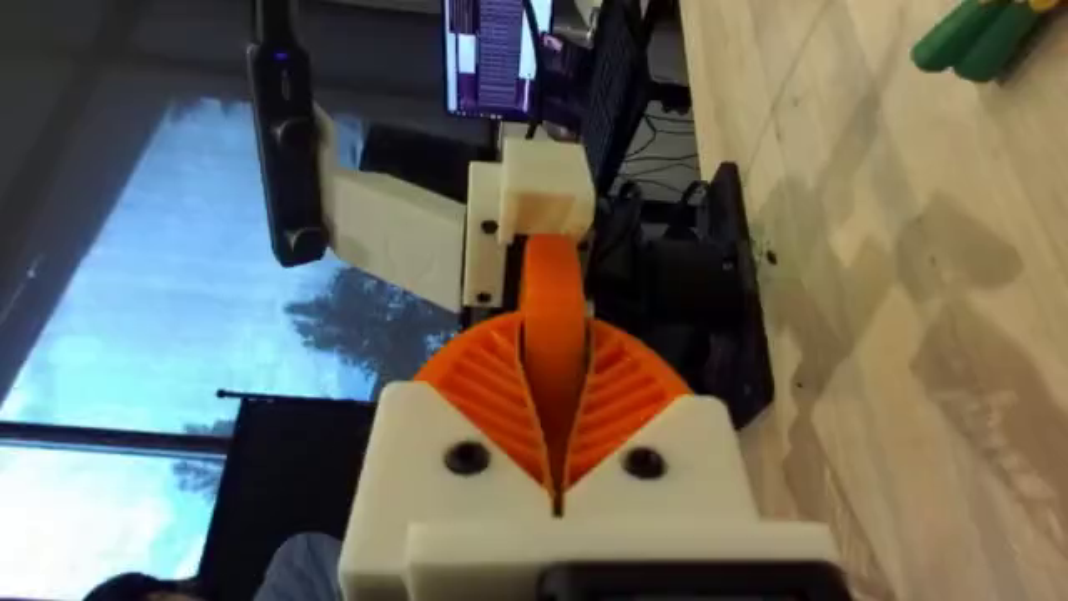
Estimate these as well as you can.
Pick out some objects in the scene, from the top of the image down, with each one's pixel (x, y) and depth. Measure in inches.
green handled tool: [978, 39]; 8.3 in
computer monitor: [489, 47]; 72.5 in
black computer keyboard: [619, 80]; 36.4 in

